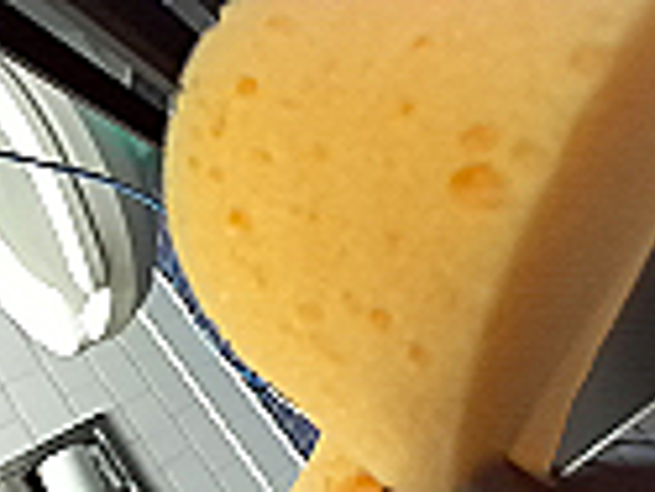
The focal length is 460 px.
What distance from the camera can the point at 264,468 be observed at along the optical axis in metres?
1.076

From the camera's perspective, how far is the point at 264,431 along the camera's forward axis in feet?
3.740

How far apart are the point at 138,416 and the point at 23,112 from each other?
0.743m

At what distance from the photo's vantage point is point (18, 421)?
0.951 metres

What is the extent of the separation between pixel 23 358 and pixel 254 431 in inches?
21.28

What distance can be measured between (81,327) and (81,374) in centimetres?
53.1

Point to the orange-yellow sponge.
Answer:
[421, 238]

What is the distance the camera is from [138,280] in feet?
1.930

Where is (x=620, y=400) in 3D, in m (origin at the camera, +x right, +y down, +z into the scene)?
(0.213, 0.112, 0.319)

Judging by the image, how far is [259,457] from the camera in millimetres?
1091

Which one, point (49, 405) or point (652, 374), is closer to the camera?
point (652, 374)

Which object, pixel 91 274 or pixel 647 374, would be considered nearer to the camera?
pixel 647 374

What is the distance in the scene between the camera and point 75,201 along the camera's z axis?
1.730 feet

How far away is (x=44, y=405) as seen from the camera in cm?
98.6

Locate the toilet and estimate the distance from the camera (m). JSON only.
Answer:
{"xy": [18, 196], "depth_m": 0.747}

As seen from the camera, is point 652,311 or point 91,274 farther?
point 91,274

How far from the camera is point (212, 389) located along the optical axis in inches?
45.77

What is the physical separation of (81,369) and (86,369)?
0.035 ft

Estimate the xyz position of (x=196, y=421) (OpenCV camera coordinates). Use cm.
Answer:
(-30.9, 41.6, 109.4)
